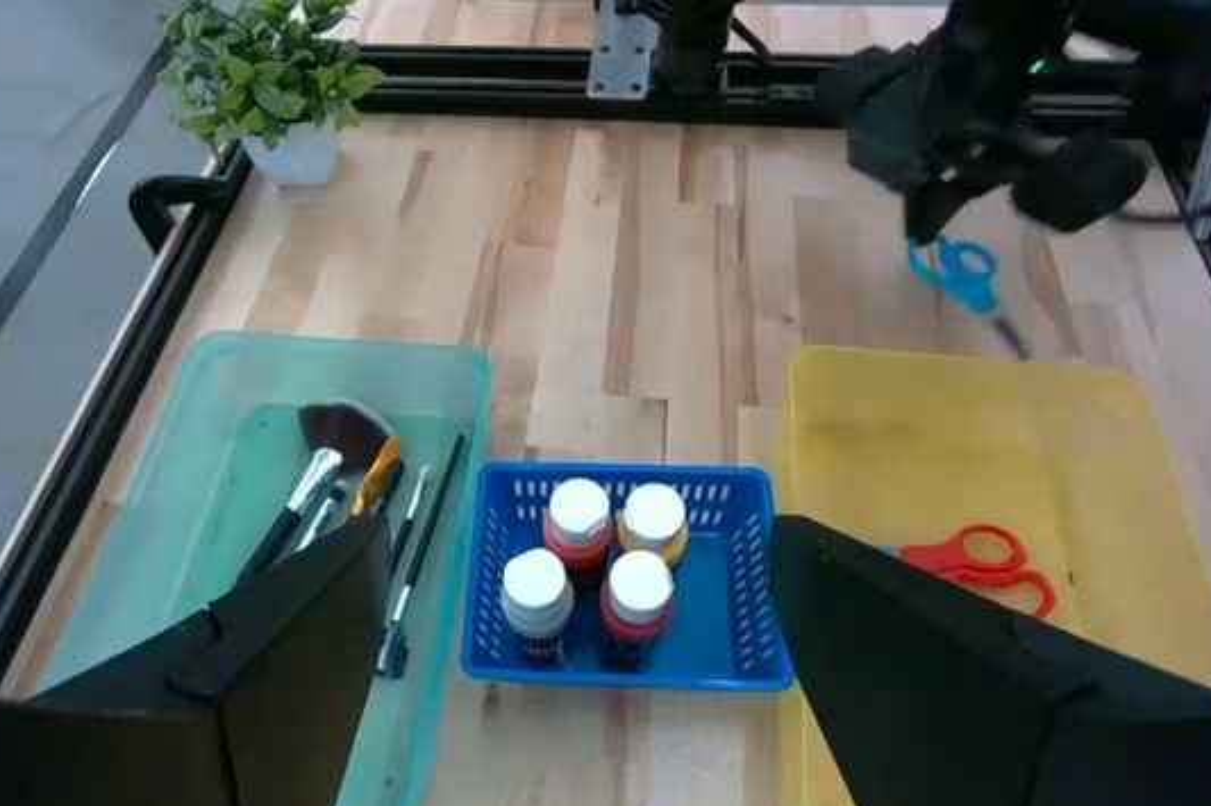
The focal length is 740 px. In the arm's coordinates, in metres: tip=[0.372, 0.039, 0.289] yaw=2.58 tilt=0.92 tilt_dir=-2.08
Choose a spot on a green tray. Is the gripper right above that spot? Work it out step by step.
Green tray: at (223, 464)
Going straight down, the gripper lands at: (584, 783)
Error right in the picture ≈ -0.224 m
Error up in the picture ≈ 0.189 m
Picture right, in the arm's axes = (cos(yaw), sin(yaw)) = (cos(2.58), sin(2.58)) = (-0.846, 0.533)
Picture up, in the arm's axes = (-sin(yaw), cos(yaw)) = (-0.533, -0.846)
Move = error right × picture right + error up × picture up = -0.224 × (-0.846, 0.533) + 0.189 × (-0.533, -0.846) = (0.089, -0.279) m
Goal = tip + move = (0.372, 0.039) + (0.089, -0.279) = (0.461, -0.240) m
Length of the move = √(0.089² + (-0.279)²) = 0.293 m
Lined up (within 0.02 m)? 0.293 ≥ 0.02, so no
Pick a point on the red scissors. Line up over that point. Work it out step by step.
Red scissors: at (946, 557)
Going straight down, the gripper lands at: (584, 783)
Error right in the picture ≈ 0.205 m
Error up in the picture ≈ 0.109 m
Picture right, in the arm's axes = (cos(yaw), sin(yaw)) = (cos(2.58), sin(2.58)) = (-0.846, 0.533)
Picture up, in the arm's axes = (-sin(yaw), cos(yaw)) = (-0.533, -0.846)
Move = error right × picture right + error up × picture up = 0.205 × (-0.846, 0.533) + 0.109 × (-0.533, -0.846) = (-0.232, 0.017) m
Goal = tip + move = (0.372, 0.039) + (-0.232, 0.017) = (0.140, 0.056) m
Length of the move = √((-0.232)² + 0.017²) = 0.233 m
Lined up to begin with (within 0.02 m)? 0.233 ≥ 0.02, so no
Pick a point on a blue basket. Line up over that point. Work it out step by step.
Blue basket: at (723, 648)
Going straight down, the gripper lands at: (584, 783)
Error right in the picture ≈ 0.078 m
Error up in the picture ≈ 0.066 m
Picture right, in the arm's axes = (cos(yaw), sin(yaw)) = (cos(2.58), sin(2.58)) = (-0.846, 0.533)
Picture up, in the arm's axes = (-sin(yaw), cos(yaw)) = (-0.533, -0.846)
Move = error right × picture right + error up × picture up = 0.078 × (-0.846, 0.533) + 0.066 × (-0.533, -0.846) = (-0.101, -0.014) m
Goal = tip + move = (0.372, 0.039) + (-0.101, -0.014) = (0.271, 0.025) m
Length of the move = √((-0.101)² + (-0.014)²) = 0.102 m
Lined up to begin with (within 0.02 m)? 0.102 ≥ 0.02, so no
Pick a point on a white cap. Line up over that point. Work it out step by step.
White cap: at (641, 586)
Going straight down, the gripper lands at: (584, 783)
Error right in the picture ≈ 0.027 m
Error up in the picture ≈ 0.066 m
Picture right, in the arm's axes = (cos(yaw), sin(yaw)) = (cos(2.58), sin(2.58)) = (-0.846, 0.533)
Picture up, in the arm's axes = (-sin(yaw), cos(yaw)) = (-0.533, -0.846)
Move = error right × picture right + error up × picture up = 0.027 × (-0.846, 0.533) + 0.066 × (-0.533, -0.846) = (-0.058, -0.041) m
Goal = tip + move = (0.372, 0.039) + (-0.058, -0.041) = (0.314, -0.002) m
Length of the move = √((-0.058)² + (-0.041)²) = 0.071 m
Lined up to begin with (within 0.02 m)? 0.071 ≥ 0.02, so no
